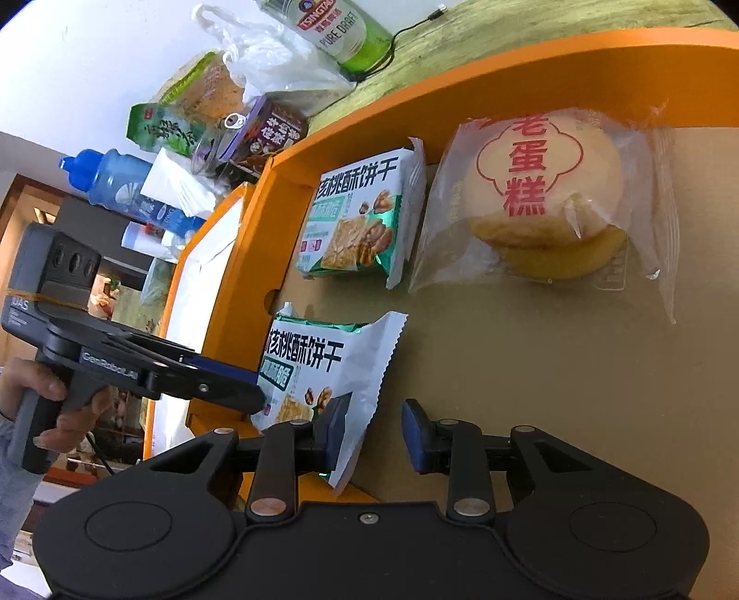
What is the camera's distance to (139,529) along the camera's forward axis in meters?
0.04

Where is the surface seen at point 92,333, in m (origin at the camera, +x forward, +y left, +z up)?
(0.137, 0.146, -0.005)

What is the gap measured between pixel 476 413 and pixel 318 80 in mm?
368

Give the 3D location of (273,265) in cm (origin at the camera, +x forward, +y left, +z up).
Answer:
(28.9, 8.6, 5.0)

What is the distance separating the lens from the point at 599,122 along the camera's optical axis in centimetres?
10.1

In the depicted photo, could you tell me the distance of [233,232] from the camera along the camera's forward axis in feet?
1.43

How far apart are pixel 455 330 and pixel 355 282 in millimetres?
87

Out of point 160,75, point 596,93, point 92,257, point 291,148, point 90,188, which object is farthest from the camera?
point 90,188

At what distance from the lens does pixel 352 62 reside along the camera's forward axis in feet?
1.00

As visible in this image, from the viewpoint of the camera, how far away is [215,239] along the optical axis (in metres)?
0.46

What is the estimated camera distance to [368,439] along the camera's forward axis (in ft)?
0.62

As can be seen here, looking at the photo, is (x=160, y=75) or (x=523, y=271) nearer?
(x=523, y=271)

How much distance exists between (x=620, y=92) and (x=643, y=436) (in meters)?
0.15

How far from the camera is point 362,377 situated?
0.17 meters

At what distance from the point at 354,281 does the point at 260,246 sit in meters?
0.10

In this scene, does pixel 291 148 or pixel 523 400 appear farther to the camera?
pixel 291 148

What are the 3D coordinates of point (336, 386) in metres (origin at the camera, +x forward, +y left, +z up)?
(0.168, 0.018, -0.031)

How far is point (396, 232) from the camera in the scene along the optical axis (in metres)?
0.17

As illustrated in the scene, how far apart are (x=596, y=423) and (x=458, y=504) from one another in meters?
0.09

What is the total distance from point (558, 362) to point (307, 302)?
0.19 m

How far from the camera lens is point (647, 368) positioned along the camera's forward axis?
99 millimetres

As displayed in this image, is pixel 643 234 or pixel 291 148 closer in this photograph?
pixel 643 234

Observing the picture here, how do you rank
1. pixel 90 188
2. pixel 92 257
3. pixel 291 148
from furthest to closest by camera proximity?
pixel 90 188
pixel 291 148
pixel 92 257
